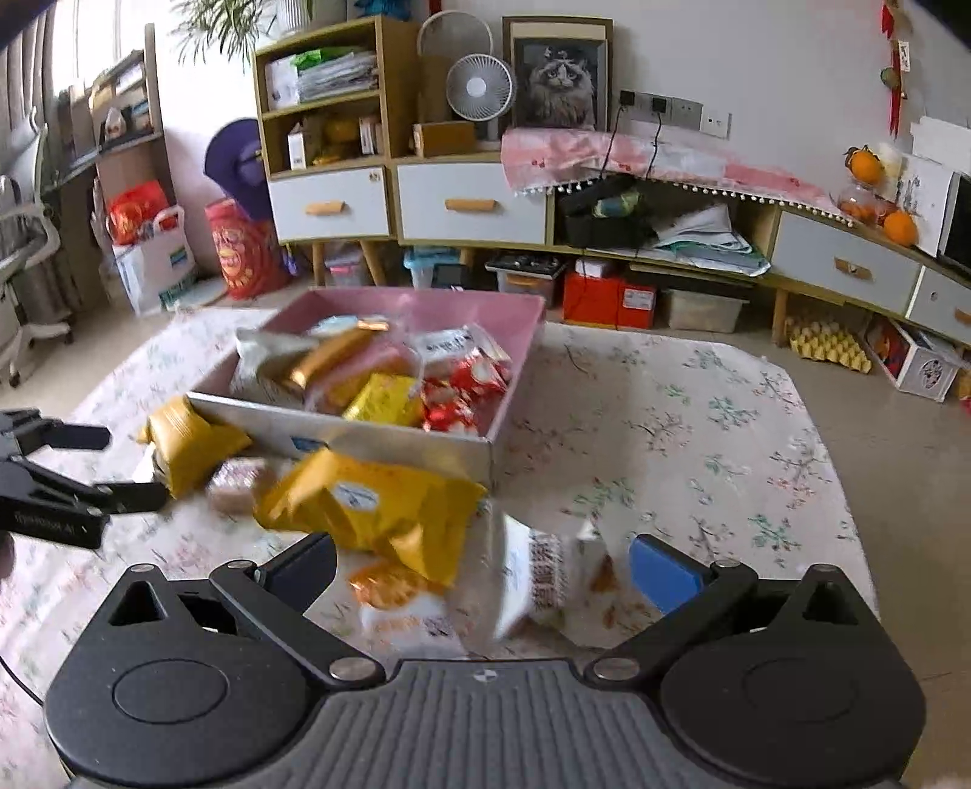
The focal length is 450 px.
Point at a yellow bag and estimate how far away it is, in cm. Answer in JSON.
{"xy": [402, 513], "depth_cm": 21.7}
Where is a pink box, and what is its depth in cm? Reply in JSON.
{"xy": [514, 318], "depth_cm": 39.9}
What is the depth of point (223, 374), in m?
0.33
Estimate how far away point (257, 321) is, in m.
0.48
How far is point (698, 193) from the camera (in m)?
0.89
